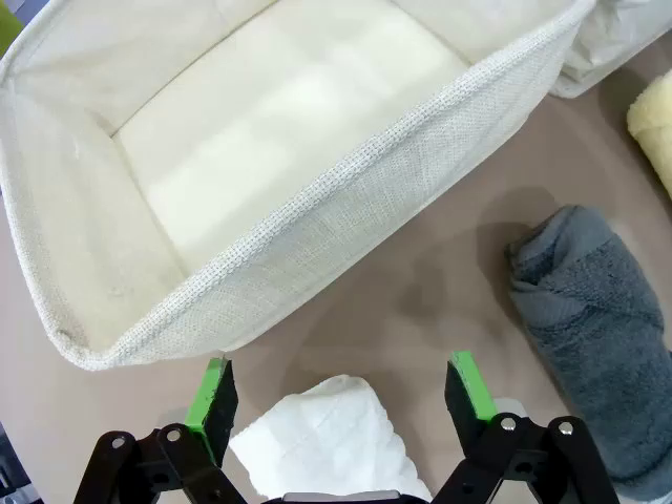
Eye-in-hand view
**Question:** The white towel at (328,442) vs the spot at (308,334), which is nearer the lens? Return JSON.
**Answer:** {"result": "white towel at (328,442)"}

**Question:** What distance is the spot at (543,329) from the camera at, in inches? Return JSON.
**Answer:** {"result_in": 6.8}

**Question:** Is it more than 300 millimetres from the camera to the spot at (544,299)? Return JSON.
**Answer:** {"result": false}

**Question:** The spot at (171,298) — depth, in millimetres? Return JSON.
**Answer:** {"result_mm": 111}

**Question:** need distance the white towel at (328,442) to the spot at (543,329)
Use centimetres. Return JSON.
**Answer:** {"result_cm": 12.2}

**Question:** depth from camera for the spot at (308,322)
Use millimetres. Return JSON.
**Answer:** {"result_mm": 243}

